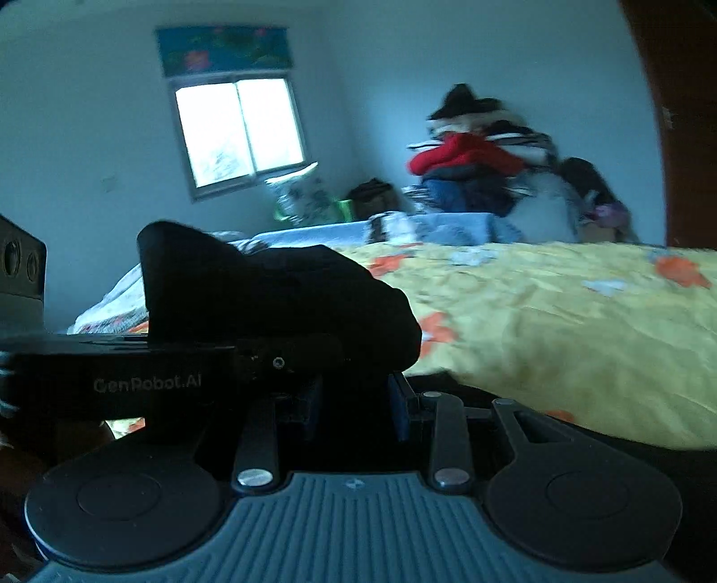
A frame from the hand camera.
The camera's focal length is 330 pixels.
From where this photo was taken, how far away is pixel <520, 174>?
a. 1.1 m b. 1.7 m
b. 1.7 m
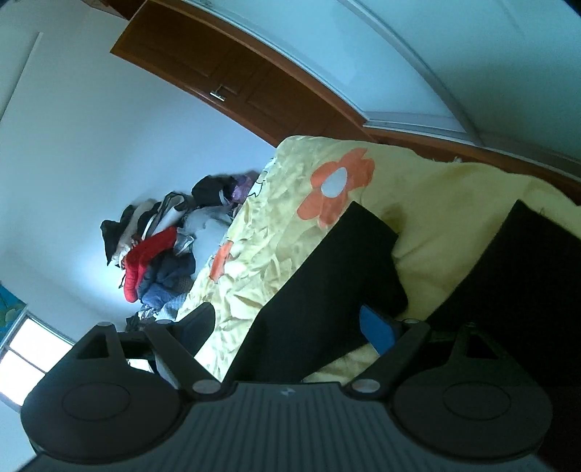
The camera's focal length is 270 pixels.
From where this photo was taken, how far away is pixel <79, 254>?
a. 4.1 m b. 2.2 m c. 0.7 m d. 1.2 m
b. 2.2 m
